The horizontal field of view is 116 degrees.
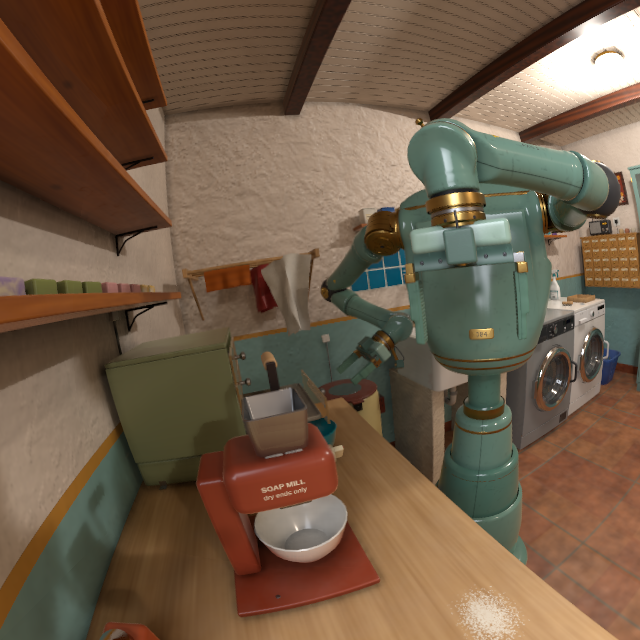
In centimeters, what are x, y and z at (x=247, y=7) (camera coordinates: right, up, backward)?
(-29.4, 126.6, -80.1)

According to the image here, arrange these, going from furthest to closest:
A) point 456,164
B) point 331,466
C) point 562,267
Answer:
point 562,267
point 331,466
point 456,164

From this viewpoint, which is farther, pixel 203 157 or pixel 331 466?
pixel 203 157

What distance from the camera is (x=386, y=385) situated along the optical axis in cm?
200.8

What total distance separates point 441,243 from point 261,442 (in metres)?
0.296

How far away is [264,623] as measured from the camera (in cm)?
26.8

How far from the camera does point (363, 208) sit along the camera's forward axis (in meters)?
1.737

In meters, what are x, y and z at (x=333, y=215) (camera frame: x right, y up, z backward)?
(0.081, 0.627, -1.819)

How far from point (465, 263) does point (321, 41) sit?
137.7 cm

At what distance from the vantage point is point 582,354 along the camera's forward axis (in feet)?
5.799

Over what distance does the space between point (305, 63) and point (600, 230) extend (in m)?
3.018

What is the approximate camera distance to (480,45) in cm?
107.4

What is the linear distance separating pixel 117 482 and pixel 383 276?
5.752 feet

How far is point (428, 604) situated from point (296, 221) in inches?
70.38

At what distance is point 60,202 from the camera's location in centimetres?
41.7

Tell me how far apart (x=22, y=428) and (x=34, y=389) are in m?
0.070

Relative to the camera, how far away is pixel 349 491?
1.814 feet

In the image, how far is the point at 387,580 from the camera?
1.064 ft

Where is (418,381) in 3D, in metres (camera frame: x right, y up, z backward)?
(0.534, -0.333, -1.630)

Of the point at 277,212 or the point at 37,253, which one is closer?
the point at 37,253

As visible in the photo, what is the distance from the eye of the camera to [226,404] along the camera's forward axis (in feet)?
2.084

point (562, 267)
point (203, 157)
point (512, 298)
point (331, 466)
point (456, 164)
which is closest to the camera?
point (456, 164)
